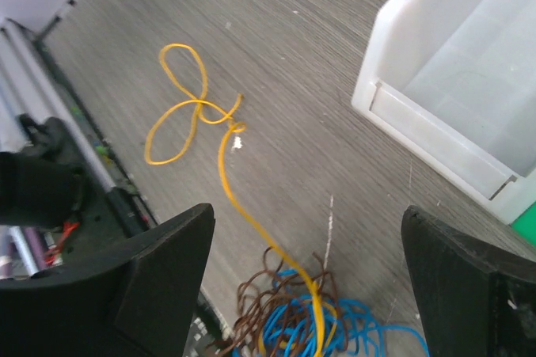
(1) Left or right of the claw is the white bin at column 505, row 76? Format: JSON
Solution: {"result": "right"}
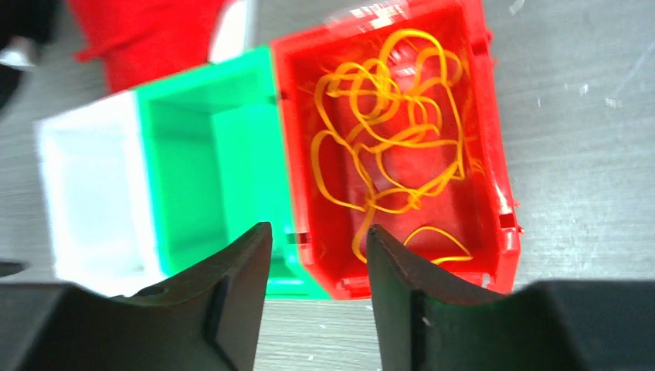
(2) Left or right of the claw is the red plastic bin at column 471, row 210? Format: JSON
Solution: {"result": "right"}
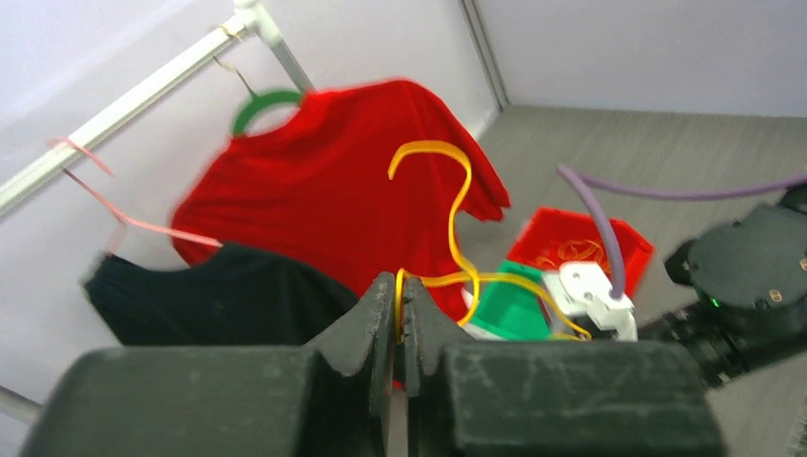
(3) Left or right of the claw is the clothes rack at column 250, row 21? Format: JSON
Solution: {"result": "left"}
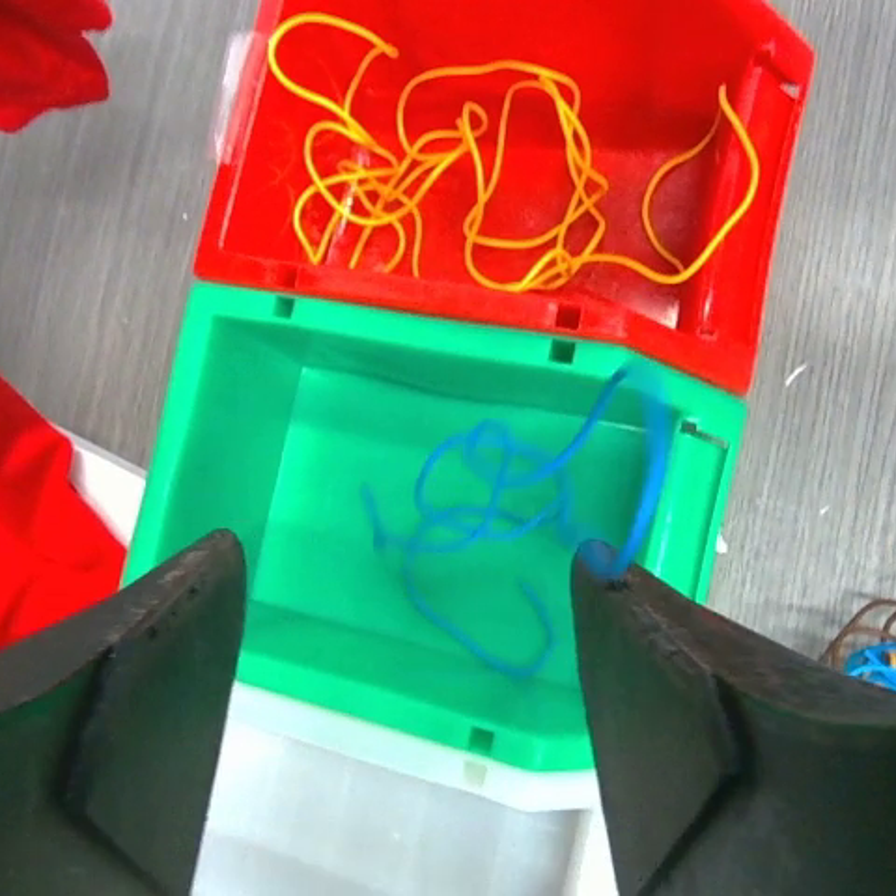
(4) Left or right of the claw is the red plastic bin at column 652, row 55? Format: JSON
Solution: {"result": "right"}
